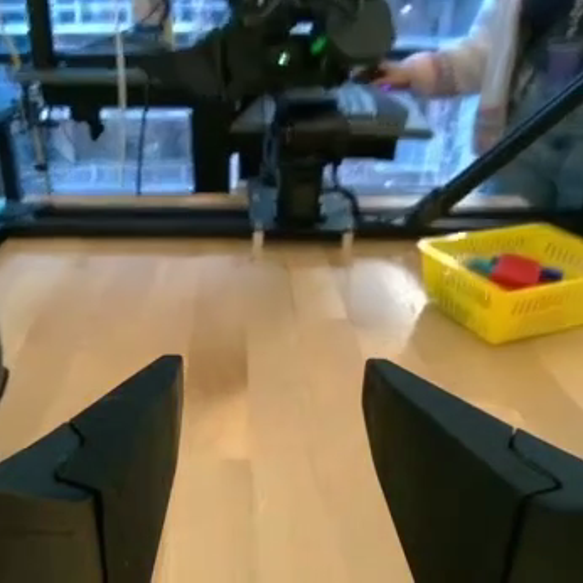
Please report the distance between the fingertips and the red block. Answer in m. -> Roughly 0.441 m.
